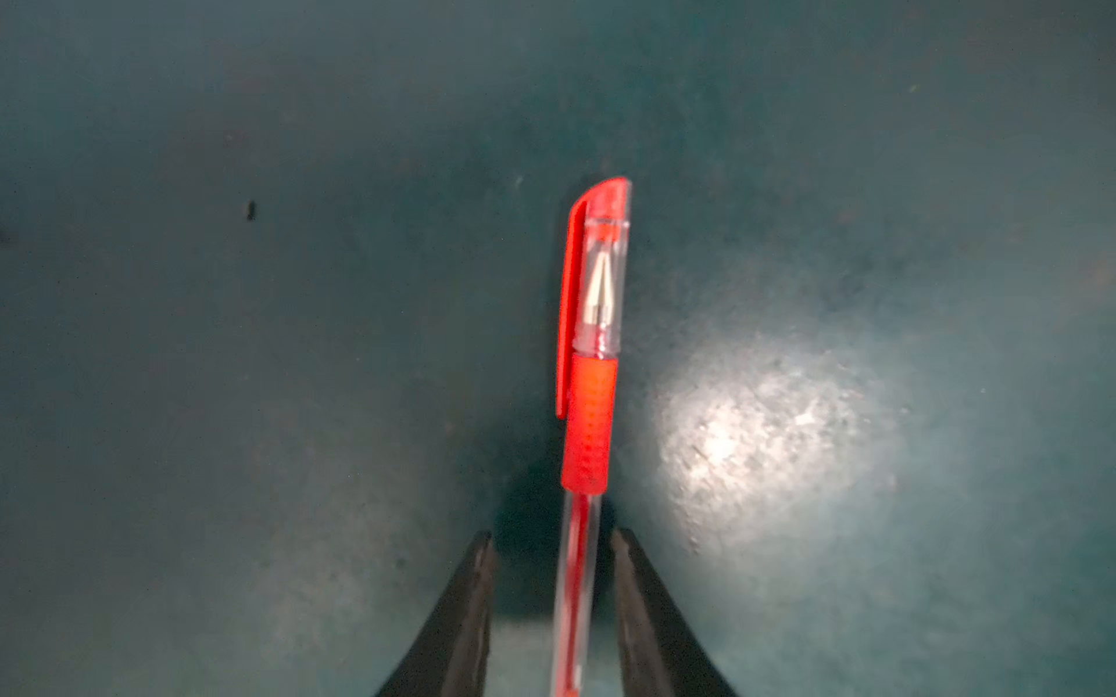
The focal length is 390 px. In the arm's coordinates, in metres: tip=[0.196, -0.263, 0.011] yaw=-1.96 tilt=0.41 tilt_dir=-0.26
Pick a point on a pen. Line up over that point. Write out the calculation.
Pen: at (594, 236)
Spot straight below the gripper: (553, 557)
Gap right in the image: about 0.009 m
Gap up in the image: about 0.072 m
Image right, in the arm's axes = (cos(yaw), sin(yaw)) = (cos(-1.96), sin(-1.96)) = (-0.379, -0.925)
Image up, in the arm's axes = (-sin(yaw), cos(yaw)) = (0.925, -0.379)
Move = gap right * image right + gap up * image up = 0.009 * (-0.379, -0.925) + 0.072 * (0.925, -0.379) = (0.063, -0.036) m
New position = tip + move = (0.196, -0.263) + (0.063, -0.036) = (0.259, -0.299) m
Length of the move = sqrt(0.063^2 + (-0.036)^2) = 0.073 m
Lined up before the move (within 0.02 m)? 0.073 >= 0.02, so no
